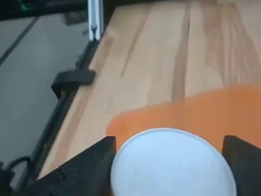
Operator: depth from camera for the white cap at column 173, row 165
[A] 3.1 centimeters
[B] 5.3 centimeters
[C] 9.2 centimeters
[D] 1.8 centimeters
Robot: [C] 9.2 centimeters
